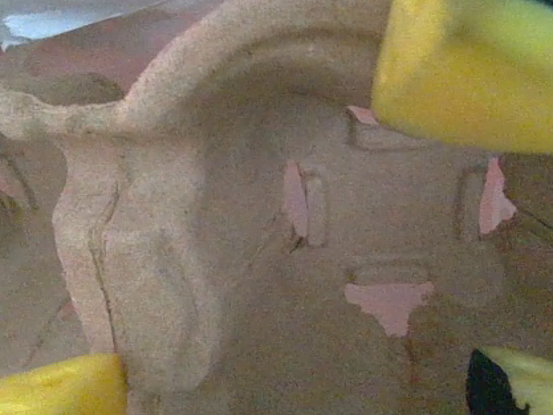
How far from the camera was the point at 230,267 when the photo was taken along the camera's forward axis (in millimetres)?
96

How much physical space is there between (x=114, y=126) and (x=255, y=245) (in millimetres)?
41

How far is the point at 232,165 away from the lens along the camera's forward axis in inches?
3.70

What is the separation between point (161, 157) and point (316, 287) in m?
0.055

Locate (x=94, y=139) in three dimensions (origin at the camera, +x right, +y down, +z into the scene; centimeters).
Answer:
(-2.8, -1.1, 8.1)

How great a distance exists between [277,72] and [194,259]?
1.29 inches

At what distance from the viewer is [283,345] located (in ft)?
0.379

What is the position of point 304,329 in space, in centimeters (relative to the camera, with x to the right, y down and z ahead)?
(0.6, 2.7, 11.8)

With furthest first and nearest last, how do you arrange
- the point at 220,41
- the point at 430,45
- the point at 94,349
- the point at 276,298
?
the point at 276,298
the point at 94,349
the point at 220,41
the point at 430,45

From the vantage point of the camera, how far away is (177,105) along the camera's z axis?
0.072 metres

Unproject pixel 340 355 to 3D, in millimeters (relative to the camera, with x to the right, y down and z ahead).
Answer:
(14, 33, 117)

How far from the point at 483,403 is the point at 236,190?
56mm

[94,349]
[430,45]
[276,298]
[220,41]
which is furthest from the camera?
[276,298]

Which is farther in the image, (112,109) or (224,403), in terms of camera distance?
(224,403)

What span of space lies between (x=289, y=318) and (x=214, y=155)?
0.048 meters

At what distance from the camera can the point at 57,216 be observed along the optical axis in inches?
3.41

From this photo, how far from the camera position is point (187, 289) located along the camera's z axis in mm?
87

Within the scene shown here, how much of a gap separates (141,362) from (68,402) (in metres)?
0.016

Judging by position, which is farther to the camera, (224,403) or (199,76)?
(224,403)

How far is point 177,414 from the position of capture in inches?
3.96

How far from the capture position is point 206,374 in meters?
0.092

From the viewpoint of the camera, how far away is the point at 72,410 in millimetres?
76

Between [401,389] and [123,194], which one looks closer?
[123,194]
